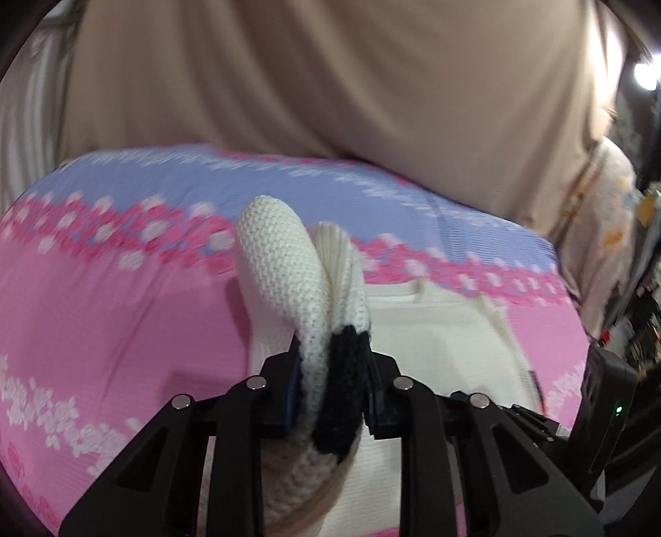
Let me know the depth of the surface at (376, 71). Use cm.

35.9

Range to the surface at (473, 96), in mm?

377

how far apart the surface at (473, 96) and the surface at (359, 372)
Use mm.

576

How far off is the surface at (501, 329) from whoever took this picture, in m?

0.290

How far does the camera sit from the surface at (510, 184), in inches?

20.6

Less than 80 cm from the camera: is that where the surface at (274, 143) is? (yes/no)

yes

